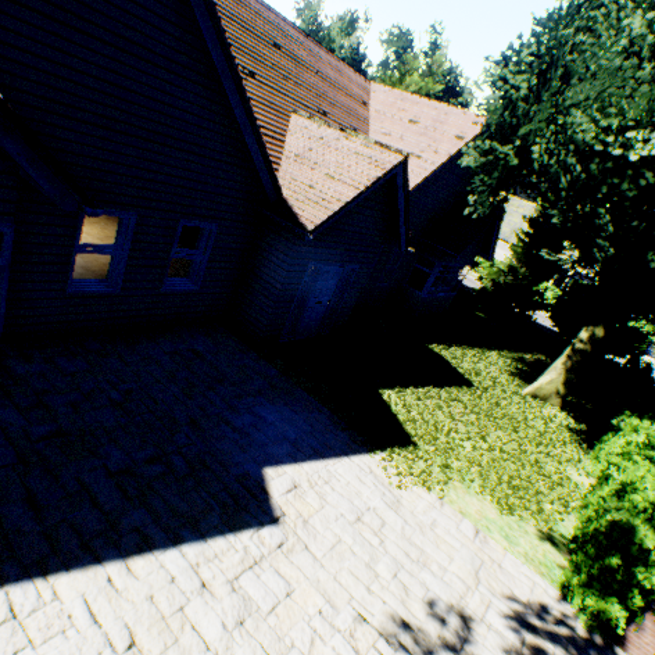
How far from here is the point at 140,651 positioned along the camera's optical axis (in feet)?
13.4

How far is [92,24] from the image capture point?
19.7ft

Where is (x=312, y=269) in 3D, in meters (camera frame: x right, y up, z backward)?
(-0.72, 2.57, -20.09)

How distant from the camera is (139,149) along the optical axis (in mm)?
7401

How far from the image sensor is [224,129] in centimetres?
855

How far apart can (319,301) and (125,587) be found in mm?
8950

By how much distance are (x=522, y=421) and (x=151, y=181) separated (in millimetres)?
11801

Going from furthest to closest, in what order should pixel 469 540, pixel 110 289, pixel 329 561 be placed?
pixel 110 289, pixel 469 540, pixel 329 561

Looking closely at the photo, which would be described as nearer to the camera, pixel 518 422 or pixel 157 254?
pixel 157 254

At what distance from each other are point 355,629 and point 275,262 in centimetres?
763

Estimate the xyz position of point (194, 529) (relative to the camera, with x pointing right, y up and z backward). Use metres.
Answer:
(-1.73, -2.62, -5.55)

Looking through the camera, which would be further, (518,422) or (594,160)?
(518,422)

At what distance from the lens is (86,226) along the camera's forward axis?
13.7 metres

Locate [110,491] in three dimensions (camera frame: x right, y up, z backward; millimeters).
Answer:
(-2836, -2144, -5509)

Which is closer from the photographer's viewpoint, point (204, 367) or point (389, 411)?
point (204, 367)

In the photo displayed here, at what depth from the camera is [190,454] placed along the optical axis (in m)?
6.72

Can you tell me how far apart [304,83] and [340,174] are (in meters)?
5.18

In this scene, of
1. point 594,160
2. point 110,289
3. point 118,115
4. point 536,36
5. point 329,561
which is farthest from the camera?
point 536,36

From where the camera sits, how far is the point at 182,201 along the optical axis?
8.61 metres

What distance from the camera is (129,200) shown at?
7.72 meters

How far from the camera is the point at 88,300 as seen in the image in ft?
26.4

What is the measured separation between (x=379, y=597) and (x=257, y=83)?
11545 mm

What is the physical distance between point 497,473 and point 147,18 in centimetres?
1066
